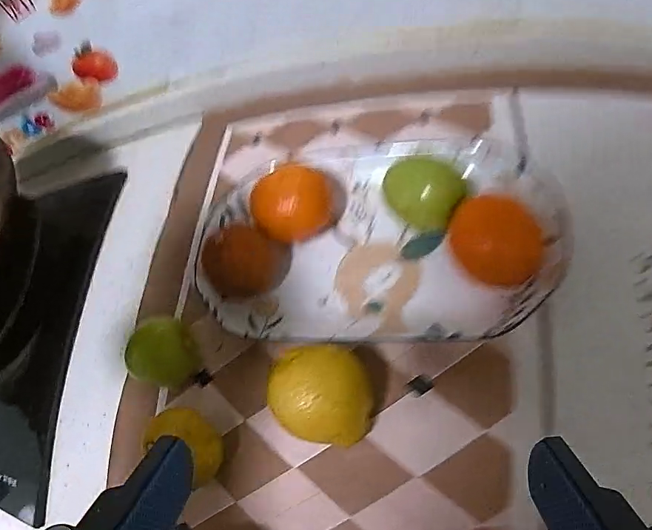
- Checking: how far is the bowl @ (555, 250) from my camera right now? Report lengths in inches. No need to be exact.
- 11 in.
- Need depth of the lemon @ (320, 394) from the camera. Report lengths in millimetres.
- 250 mm.
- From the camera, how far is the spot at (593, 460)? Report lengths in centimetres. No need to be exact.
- 22 cm.
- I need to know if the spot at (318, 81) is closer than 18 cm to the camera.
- No.
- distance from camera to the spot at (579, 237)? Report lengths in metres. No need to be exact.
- 0.29 m.
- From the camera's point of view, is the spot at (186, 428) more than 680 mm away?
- No.
